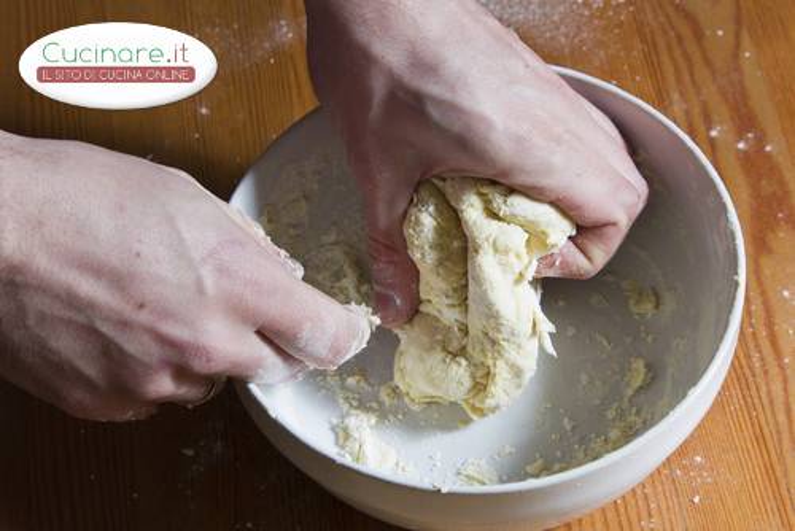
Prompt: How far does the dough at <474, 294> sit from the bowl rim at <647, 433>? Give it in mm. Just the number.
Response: 118

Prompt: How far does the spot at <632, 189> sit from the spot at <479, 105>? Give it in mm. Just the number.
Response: 96

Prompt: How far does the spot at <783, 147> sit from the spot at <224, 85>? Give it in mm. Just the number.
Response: 332

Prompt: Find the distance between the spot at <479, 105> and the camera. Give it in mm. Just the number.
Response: 811

